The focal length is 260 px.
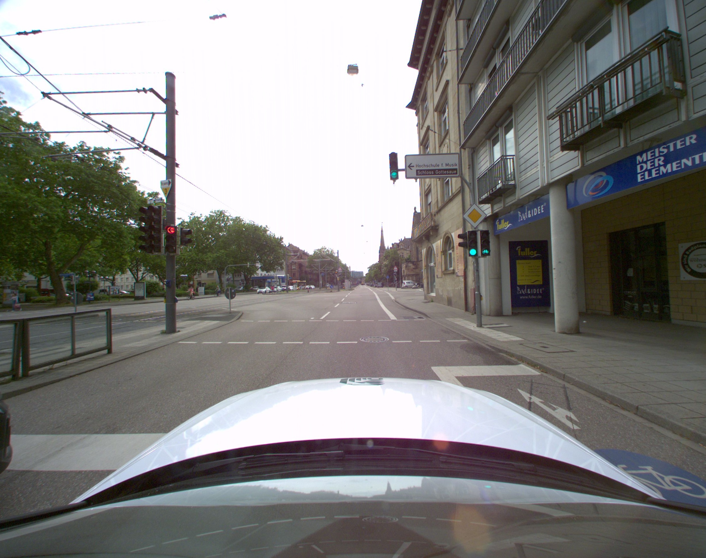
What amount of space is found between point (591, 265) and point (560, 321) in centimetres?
529

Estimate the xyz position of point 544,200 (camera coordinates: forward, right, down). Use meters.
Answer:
(7.60, 5.36, -2.18)

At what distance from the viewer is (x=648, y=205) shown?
8156mm

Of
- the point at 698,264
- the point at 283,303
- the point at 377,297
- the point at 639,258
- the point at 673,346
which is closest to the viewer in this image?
the point at 673,346

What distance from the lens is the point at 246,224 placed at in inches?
2575

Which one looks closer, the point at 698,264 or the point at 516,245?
the point at 698,264

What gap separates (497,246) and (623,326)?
4.47 m

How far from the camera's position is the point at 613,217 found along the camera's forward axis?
926 centimetres

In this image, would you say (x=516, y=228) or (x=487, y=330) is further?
(x=516, y=228)

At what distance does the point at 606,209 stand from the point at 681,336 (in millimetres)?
5387

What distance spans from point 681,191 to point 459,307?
26.1ft

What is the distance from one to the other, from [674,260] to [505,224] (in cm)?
446

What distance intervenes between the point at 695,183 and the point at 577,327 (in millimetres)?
5016

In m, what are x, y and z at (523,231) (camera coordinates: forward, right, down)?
(10.69, 6.69, -1.83)

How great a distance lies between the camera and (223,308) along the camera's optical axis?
56.2ft

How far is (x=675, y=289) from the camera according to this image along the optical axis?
7538 mm

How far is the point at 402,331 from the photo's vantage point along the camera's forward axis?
792 centimetres

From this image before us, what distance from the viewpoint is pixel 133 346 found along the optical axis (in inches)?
245

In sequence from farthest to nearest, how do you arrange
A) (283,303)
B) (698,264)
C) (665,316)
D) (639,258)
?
(283,303), (639,258), (665,316), (698,264)

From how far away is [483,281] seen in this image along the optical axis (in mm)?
10863

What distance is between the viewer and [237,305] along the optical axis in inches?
776

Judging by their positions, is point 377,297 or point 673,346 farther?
point 377,297

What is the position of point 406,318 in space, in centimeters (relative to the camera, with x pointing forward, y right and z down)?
(1098, 202, 169)
